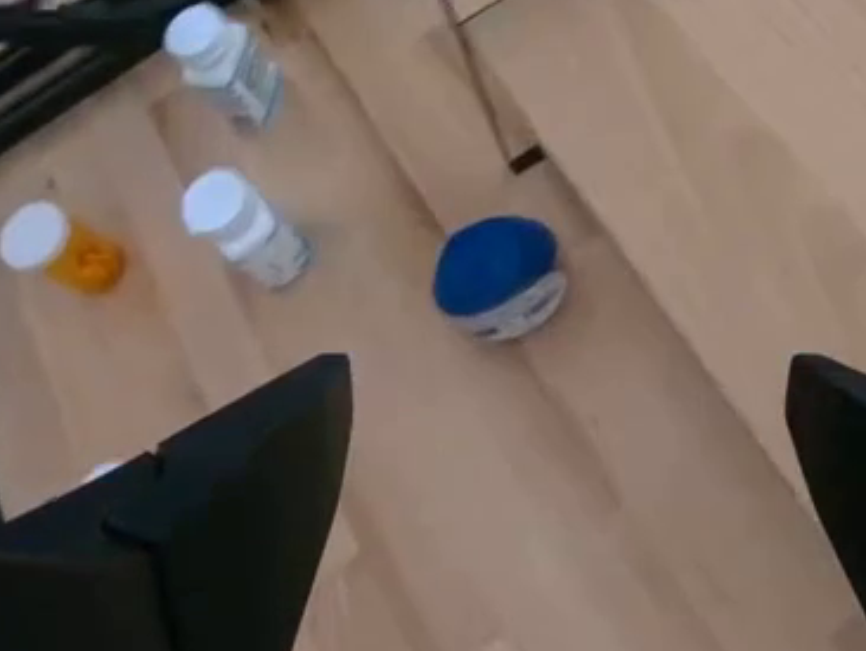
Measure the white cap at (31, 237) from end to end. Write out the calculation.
Physical span ≈ 4.7 cm
Edge pixels: (5, 263), (61, 208)
Apparent span = sqrt((61 - 5)^2 + (263 - 208)^2) = 78 px
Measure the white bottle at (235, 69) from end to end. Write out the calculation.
Physical span ≈ 9.2 cm
Edge pixels: (171, 21), (277, 101)
Apparent span = sqrt((277 - 171)^2 + (101 - 21)^2) = 133 px
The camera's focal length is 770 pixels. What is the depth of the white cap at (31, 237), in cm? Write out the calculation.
Distance from the camera = focal length * physical span / apparent span = 770 * 4.7 / 78 = 46.4 cm
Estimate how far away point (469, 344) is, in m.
0.463
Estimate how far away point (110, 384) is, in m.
0.503
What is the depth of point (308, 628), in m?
0.423
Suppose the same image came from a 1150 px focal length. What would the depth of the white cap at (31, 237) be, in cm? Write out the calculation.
Distance from the camera = focal length * physical span / apparent span = 1150 * 4.7 / 78 = 69.3 cm
